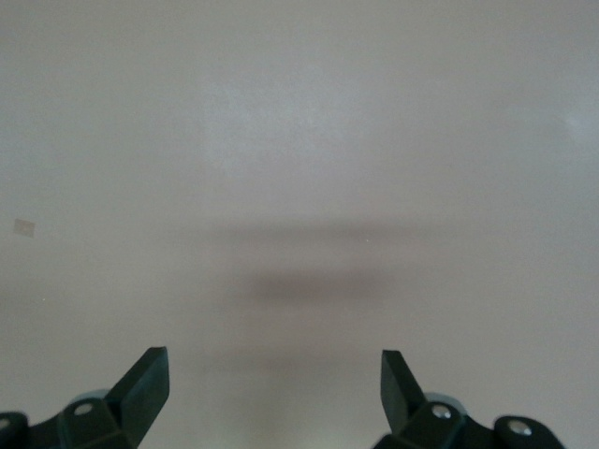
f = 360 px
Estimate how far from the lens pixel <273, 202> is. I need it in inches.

21.8 inches

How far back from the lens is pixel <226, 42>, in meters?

0.519 meters

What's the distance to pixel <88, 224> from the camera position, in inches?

21.8 inches

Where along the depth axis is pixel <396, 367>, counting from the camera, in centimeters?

13.0 centimeters

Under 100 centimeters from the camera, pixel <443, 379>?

Yes

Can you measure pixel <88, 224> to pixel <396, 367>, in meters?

0.561 meters

